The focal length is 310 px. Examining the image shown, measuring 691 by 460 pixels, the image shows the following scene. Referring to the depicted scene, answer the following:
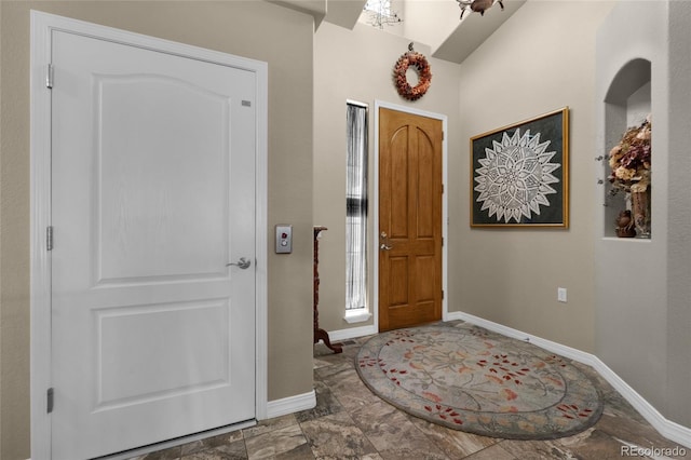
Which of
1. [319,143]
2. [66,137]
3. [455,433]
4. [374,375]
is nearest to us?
[66,137]

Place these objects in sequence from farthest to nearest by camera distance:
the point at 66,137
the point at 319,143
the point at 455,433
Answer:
the point at 319,143, the point at 455,433, the point at 66,137

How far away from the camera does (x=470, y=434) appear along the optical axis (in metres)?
1.80

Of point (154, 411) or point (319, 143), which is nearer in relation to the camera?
point (154, 411)

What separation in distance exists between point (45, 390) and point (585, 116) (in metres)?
4.15

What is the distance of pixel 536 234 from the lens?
3154 mm

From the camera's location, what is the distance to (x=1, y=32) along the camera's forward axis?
55.5 inches

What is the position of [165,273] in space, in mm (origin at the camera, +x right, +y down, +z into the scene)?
(-983, 239, 1707)

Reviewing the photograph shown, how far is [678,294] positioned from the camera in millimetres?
1782

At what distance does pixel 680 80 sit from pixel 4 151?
350cm

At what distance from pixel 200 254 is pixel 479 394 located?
2093 millimetres

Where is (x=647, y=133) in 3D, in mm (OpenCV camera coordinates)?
(1999, -640, 2068)

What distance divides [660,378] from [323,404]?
2062 millimetres

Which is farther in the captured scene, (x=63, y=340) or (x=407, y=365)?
(x=407, y=365)

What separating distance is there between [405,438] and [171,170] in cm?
199

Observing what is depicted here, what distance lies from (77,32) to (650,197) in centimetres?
351

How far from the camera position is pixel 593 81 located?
2693mm

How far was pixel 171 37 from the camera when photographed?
5.57ft

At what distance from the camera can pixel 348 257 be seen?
11.1ft

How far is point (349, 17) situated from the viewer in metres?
3.15

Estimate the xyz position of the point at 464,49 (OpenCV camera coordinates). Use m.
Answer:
(1.44, -2.18, 3.76)

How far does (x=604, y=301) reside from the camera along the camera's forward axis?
8.32ft

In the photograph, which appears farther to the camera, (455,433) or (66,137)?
(455,433)
